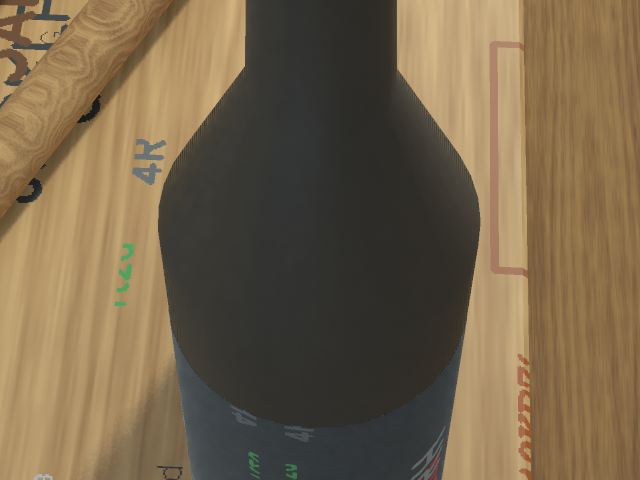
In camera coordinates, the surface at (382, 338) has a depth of 38 cm.
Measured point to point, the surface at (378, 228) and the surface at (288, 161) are 3 cm apart.
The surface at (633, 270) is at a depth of 169 cm.
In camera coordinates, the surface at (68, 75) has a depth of 63 cm.
